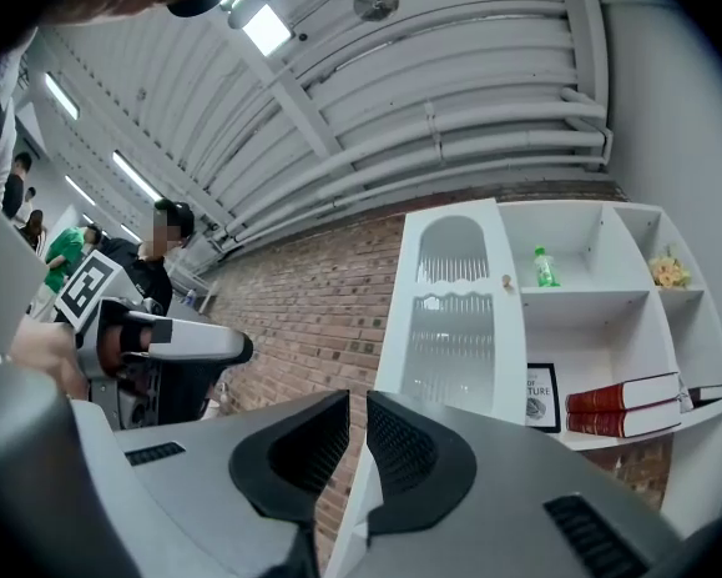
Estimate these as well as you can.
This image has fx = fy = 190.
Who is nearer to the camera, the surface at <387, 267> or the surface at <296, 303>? The surface at <387, 267>
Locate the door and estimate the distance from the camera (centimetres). <453, 327>, 37.7 cm
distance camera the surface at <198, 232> 233.5 cm
